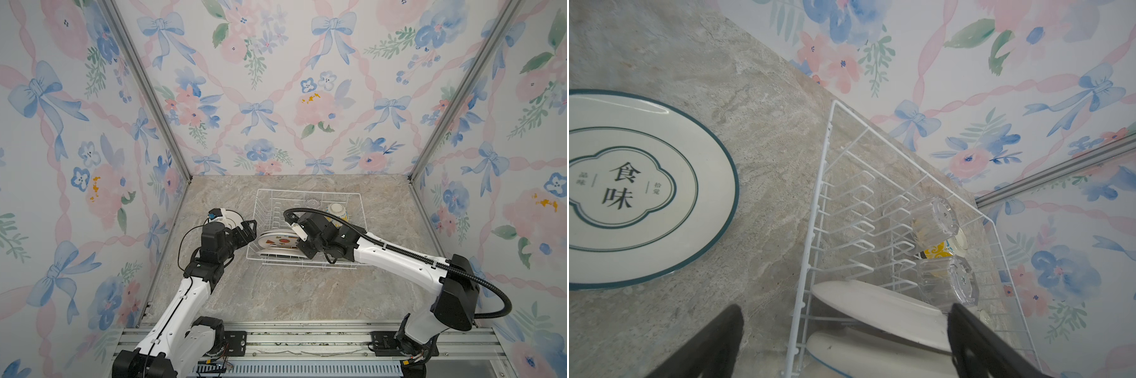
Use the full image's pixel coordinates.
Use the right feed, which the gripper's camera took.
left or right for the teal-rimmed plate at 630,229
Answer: Left.
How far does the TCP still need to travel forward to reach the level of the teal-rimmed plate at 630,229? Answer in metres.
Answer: About 0.100 meters.
